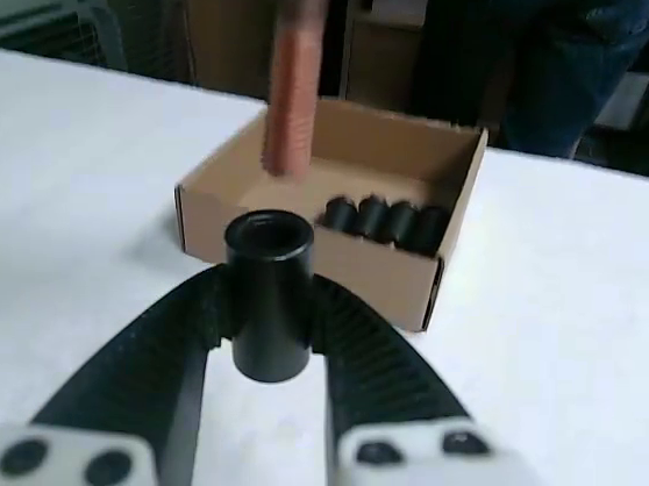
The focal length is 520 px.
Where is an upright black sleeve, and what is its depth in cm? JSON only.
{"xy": [268, 290], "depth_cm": 11.9}
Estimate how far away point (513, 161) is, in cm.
44.9
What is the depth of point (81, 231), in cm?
34.7
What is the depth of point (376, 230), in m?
0.35
